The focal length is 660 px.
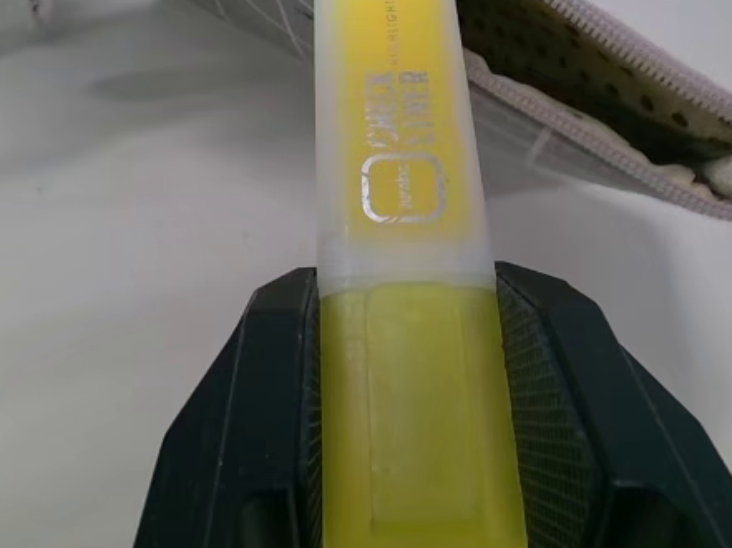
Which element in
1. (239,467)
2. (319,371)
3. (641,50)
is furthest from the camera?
(641,50)

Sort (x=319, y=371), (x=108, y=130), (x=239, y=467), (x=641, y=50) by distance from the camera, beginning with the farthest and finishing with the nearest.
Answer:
(x=108, y=130)
(x=641, y=50)
(x=319, y=371)
(x=239, y=467)

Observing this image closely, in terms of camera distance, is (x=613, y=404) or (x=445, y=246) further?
(x=445, y=246)

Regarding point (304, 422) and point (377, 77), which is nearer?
point (304, 422)

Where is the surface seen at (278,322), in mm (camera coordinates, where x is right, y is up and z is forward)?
(-10, -6, 78)

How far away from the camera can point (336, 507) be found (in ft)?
0.254

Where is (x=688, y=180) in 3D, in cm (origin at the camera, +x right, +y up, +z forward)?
(6.8, 2.0, 14.2)

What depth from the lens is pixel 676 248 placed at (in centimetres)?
24.1

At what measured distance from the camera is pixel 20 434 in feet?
0.446

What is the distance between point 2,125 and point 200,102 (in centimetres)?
6.2

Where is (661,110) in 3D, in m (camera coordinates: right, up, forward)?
(0.062, 0.035, 0.140)

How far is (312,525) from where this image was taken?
0.207ft

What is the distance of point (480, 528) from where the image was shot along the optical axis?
7.7 cm

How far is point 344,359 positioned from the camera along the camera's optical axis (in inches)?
3.32

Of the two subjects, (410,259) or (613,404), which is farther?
(410,259)

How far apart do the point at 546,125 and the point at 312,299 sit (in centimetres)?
7.9

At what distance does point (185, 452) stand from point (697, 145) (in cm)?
12.6

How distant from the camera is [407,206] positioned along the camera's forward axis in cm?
9.5

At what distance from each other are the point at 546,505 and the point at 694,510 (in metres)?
0.016

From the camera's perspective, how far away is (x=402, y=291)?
8.8 centimetres

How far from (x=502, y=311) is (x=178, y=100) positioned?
167 millimetres

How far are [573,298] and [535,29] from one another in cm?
8.5

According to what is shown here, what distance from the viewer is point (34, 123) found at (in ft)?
0.646
